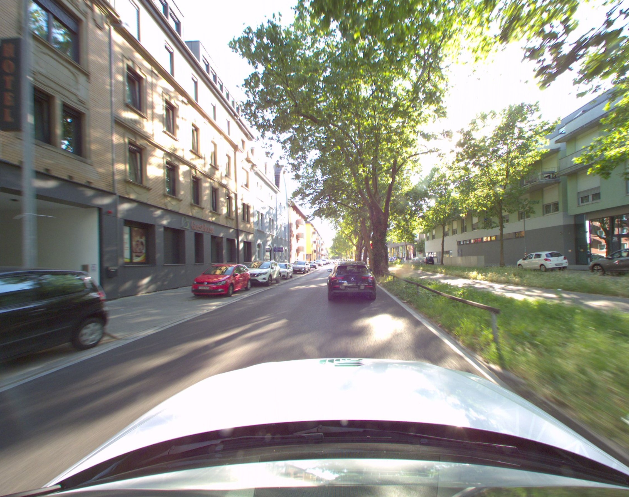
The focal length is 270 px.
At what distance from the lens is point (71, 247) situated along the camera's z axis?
11.3 m

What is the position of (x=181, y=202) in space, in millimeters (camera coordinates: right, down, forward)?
(-7696, -2630, 16718)

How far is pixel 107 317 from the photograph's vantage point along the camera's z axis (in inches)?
232

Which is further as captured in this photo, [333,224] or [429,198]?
[333,224]

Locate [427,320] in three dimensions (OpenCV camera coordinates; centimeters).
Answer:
(282, 176, 644)

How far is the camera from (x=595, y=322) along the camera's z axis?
4.66m

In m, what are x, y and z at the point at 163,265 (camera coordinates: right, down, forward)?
(-7.76, 0.88, 14.79)

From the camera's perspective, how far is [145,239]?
14.2 m

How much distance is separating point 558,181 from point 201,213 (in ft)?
102

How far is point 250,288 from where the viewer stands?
1549 cm

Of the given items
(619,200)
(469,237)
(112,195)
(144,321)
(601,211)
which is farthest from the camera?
(469,237)

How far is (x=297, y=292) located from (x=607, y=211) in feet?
81.8

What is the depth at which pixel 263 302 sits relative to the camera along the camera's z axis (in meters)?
10.4

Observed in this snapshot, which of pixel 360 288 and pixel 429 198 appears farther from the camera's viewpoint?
pixel 429 198

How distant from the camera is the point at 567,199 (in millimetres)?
23276

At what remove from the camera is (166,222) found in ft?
49.3

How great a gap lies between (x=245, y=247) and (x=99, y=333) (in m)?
22.3

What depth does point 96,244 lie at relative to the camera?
36.8 ft

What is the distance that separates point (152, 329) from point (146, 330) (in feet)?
0.42

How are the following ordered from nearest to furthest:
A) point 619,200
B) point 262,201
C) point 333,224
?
point 619,200, point 262,201, point 333,224

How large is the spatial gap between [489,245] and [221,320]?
3957cm

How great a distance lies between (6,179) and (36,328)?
6373 mm

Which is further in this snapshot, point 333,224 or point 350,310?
point 333,224
